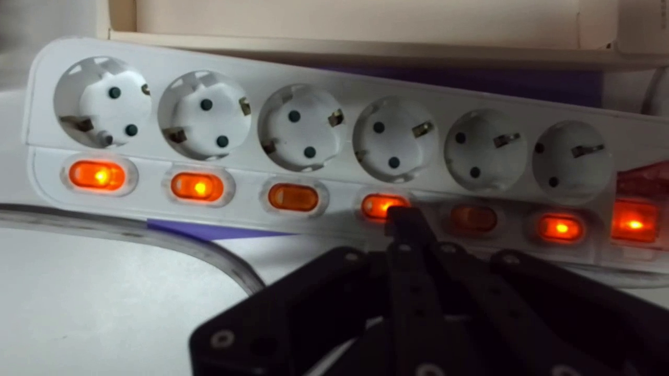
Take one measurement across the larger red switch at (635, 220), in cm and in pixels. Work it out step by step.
True size ≈ 1.9 cm
Endpoints: (632, 241), (638, 202)
Apparent size = √((638 - 632)² + (241 - 202)²) = 39 px
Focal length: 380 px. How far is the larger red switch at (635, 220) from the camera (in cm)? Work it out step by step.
Depth = focal length · true size / apparent size = 380 · 1.9 / 39 = 18.5 cm
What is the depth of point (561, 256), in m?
0.183
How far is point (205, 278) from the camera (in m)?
0.203
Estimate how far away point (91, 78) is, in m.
0.167
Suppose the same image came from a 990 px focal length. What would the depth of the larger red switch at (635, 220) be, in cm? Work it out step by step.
Depth = focal length · true size / apparent size = 990 · 1.9 / 39 = 48.2 cm
